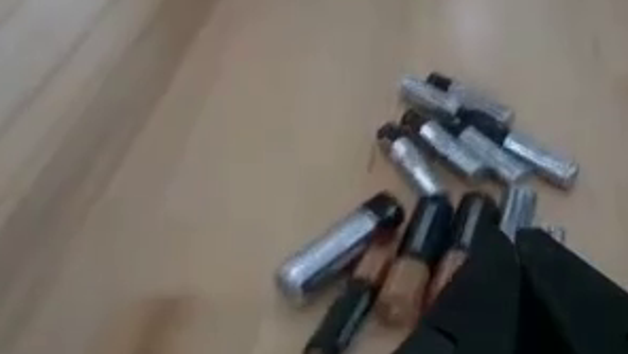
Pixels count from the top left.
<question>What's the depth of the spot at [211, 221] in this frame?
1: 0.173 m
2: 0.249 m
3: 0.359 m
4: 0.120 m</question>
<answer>2</answer>
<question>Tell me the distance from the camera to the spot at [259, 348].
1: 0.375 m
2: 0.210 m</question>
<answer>2</answer>
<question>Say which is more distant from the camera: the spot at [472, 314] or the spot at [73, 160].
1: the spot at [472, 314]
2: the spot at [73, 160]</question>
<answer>2</answer>
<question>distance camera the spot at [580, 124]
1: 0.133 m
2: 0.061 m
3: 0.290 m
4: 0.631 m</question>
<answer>3</answer>
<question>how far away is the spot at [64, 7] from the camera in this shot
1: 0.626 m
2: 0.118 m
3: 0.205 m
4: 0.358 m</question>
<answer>4</answer>
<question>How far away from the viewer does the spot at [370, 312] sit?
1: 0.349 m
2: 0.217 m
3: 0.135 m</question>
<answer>2</answer>
